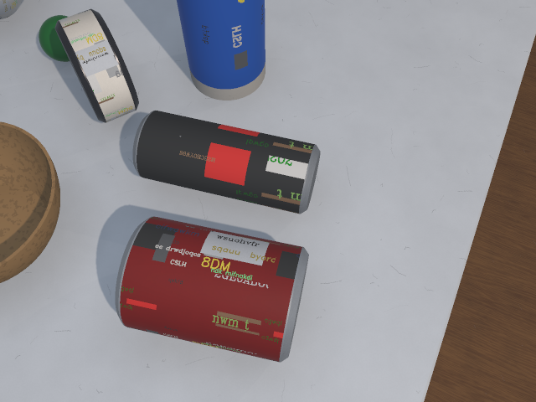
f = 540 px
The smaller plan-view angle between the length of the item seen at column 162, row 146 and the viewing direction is 75 degrees.
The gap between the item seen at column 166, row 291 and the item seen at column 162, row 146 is 4 centimeters.
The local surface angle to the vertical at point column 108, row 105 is 3 degrees.
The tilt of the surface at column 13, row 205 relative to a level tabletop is 0 degrees.
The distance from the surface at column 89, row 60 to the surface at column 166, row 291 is 19 centimeters.
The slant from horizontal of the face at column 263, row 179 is 46 degrees.
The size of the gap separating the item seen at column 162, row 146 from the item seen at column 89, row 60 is 2 centimeters.
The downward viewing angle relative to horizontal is 62 degrees.
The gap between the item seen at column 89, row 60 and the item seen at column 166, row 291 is 11 centimeters.
